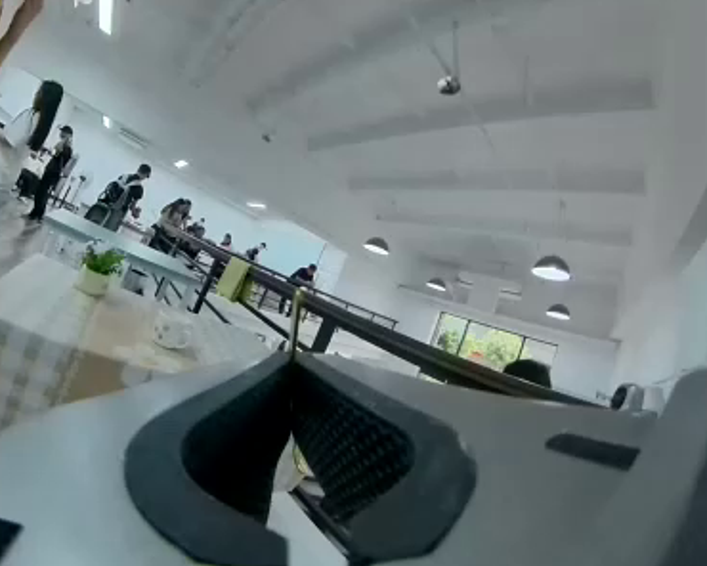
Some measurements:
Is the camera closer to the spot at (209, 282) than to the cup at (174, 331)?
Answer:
no
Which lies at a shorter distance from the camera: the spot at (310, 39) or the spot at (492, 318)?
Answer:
the spot at (310, 39)
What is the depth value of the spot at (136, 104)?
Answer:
2.89 metres
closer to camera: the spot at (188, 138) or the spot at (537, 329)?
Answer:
the spot at (188, 138)
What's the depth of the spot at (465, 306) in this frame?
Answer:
6.76 metres
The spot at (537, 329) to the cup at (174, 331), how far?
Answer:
7.47 metres
